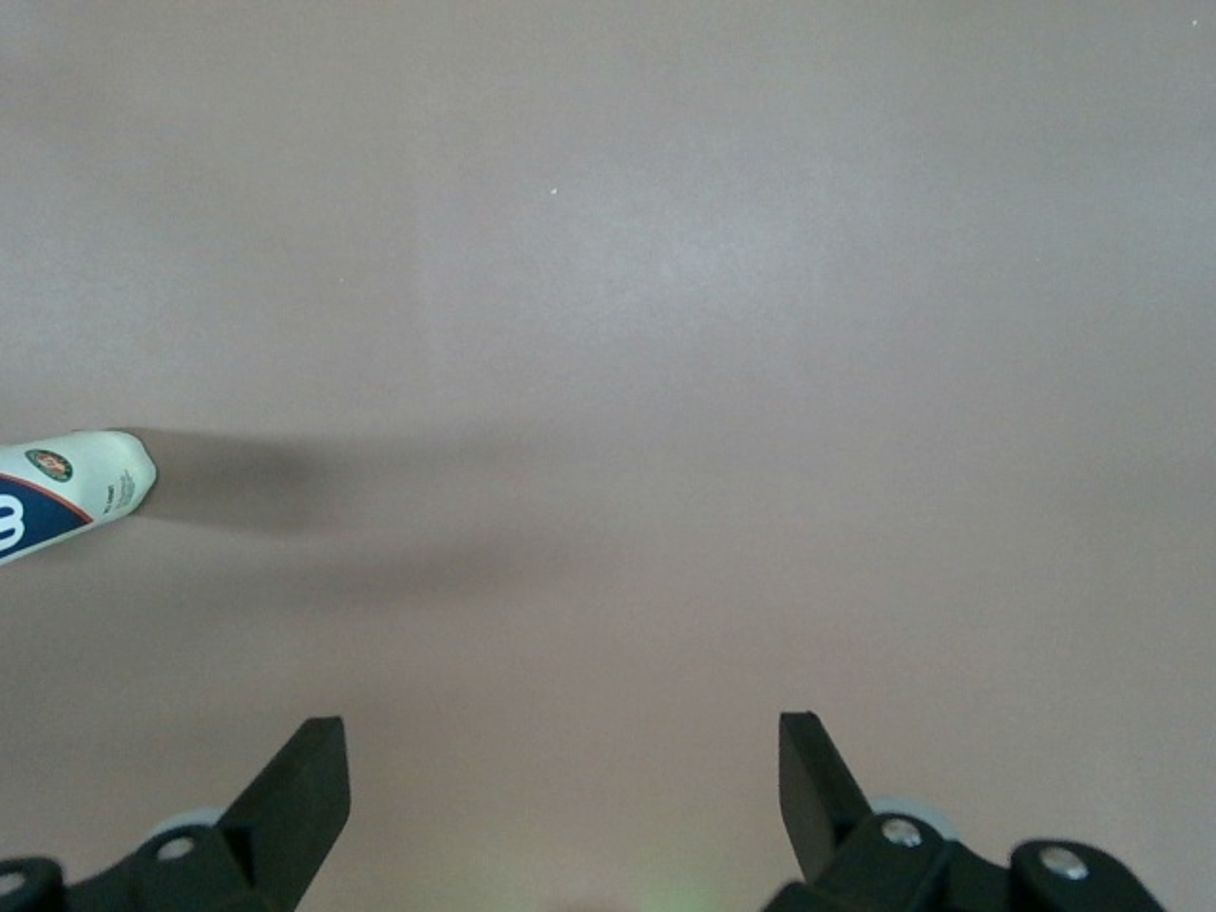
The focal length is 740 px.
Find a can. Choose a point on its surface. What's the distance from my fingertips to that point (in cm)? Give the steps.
Where the fingertips would meet: at (564, 726), depth ~ 16.4 cm
Can: at (73, 483), depth ~ 48.8 cm
Forward = object depth - fingertip depth = 48.8 - 16.4 = 32.4 cm
Right of the fingertips ~ -35.0 cm
Down from the fingertips ~ -4.3 cm
Distance = sqrt(forward**2 + right**2 + down**2) = sqrt(32.4**2 + (-35.0)**2 + (-4.3)**2) = 47.9 cm
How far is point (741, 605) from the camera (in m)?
0.659
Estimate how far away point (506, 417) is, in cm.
61.5
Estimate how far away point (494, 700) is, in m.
0.657
